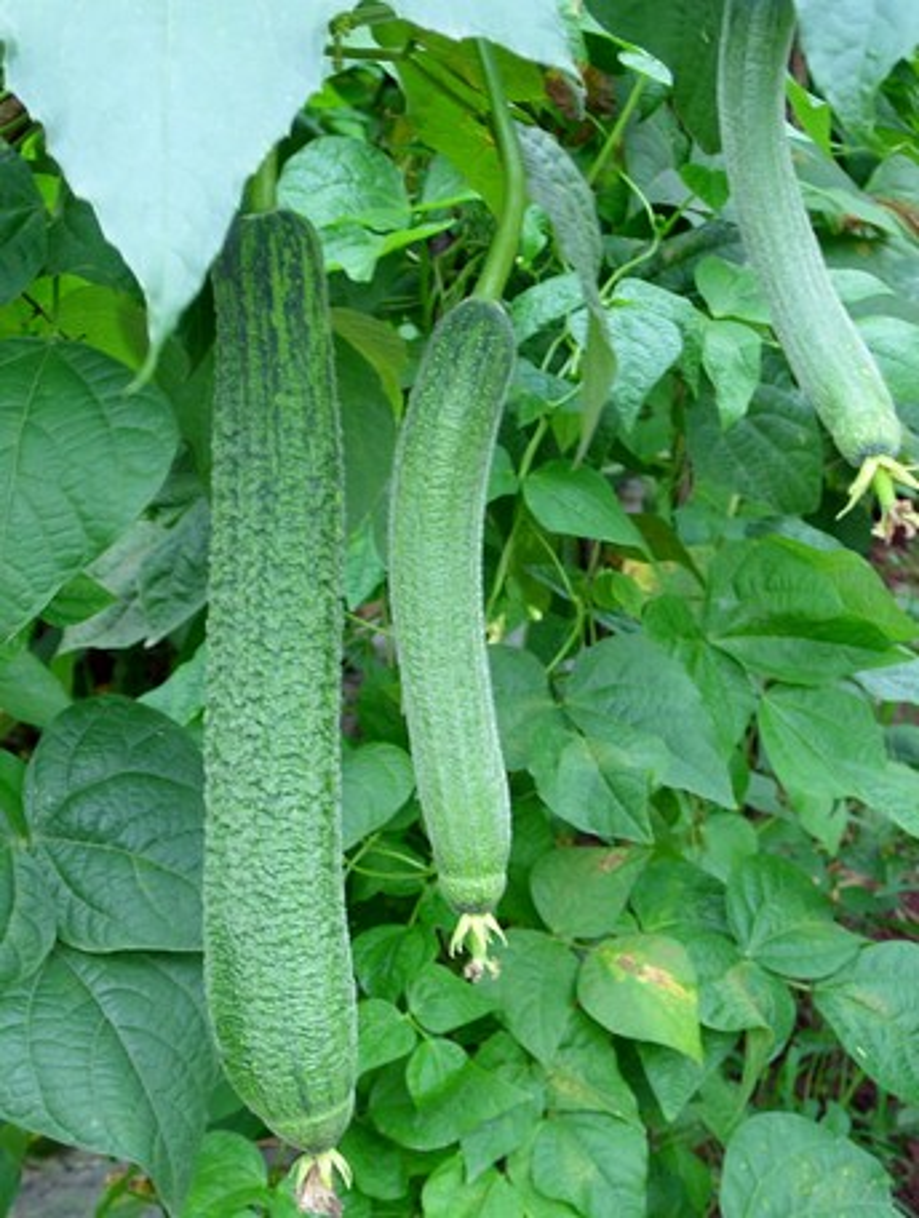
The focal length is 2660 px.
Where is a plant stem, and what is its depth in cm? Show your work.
Pixel: (511, 185)
Opposite edges: (482, 38), (500, 297)
Size in pixels = √((500 - 482)² + (297 - 38)²) = 260 px
Physical size ≈ 9.8 cm
Distance = focal length × physical size / size in pixels = 2660 × 9.8 / 260 = 100.3 cm
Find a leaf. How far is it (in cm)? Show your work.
Pixel: (118, 826)
Opposite edges: (100, 701), (140, 946)
Size in pixels = √((140 - 100)² + (946 - 701)²) = 248 px
Physical size ≈ 11.5 cm
Distance = focal length × physical size / size in pixels = 2660 × 11.5 / 248 = 123.3 cm
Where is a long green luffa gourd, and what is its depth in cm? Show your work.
Pixel: (279, 701)
Opposite edges: (271, 212), (311, 1197)
Size in pixels = √((311 - 271)² + (1197 - 212)²) = 986 px
Physical size ≈ 35.4 cm
Distance = focal length × physical size / size in pixels = 2660 × 35.4 / 986 = 95.5 cm
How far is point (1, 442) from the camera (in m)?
1.088
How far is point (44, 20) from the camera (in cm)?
76.0
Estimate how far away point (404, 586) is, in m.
0.984
